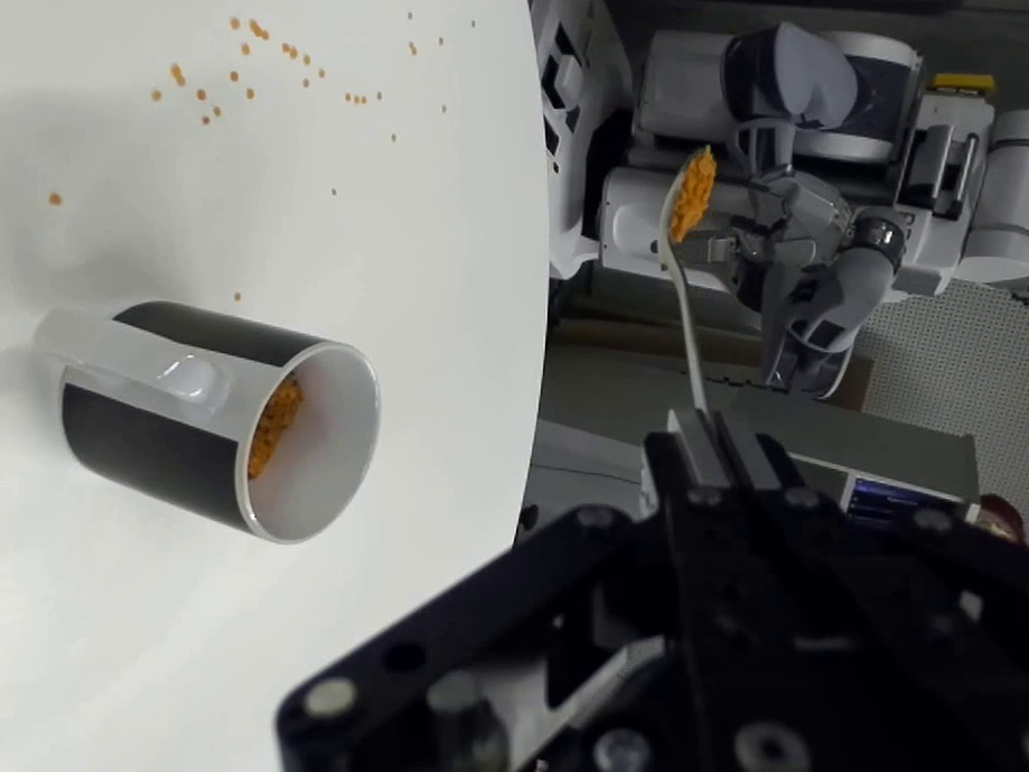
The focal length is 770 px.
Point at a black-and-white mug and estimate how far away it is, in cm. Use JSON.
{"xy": [178, 366], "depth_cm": 27.1}
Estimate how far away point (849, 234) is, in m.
1.06
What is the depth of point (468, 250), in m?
0.62
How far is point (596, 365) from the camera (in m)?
2.84
